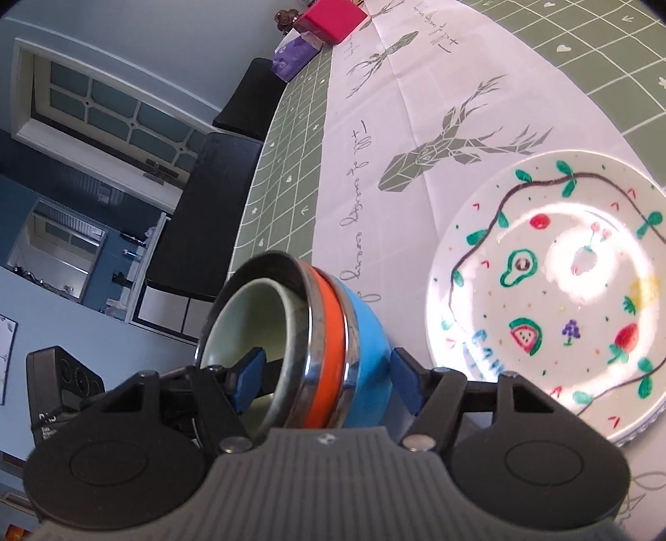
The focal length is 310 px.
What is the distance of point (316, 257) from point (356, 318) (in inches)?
7.46

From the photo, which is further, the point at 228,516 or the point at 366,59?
the point at 366,59

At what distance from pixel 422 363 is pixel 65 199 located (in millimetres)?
2602

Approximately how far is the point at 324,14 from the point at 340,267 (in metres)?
0.676

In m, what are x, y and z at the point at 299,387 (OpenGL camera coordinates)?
(-0.010, -0.038, -0.107)

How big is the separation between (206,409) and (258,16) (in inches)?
48.53

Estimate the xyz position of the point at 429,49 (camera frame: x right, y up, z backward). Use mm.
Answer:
(127, 289, -298)

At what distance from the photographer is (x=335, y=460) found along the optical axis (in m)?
0.051

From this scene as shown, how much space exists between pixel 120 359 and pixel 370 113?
1.640m

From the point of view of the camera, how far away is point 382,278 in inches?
9.22

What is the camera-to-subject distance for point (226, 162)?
0.633 metres

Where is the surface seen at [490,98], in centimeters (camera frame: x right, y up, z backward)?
(13.5, 15.2, -20.3)

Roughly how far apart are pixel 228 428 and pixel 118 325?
1.748 metres

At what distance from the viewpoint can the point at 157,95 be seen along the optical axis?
3.521ft

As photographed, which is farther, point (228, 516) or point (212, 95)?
point (212, 95)

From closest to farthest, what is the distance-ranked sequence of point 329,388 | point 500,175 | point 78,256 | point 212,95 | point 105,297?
point 329,388 → point 500,175 → point 212,95 → point 105,297 → point 78,256

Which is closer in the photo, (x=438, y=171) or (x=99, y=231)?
(x=438, y=171)

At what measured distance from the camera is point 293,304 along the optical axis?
0.130 metres

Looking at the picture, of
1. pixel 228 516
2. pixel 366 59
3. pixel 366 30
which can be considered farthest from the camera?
pixel 366 30

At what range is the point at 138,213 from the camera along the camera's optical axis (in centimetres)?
184.5

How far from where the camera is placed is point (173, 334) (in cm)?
165.7

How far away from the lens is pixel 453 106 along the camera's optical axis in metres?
0.235

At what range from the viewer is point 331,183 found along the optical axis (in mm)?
348
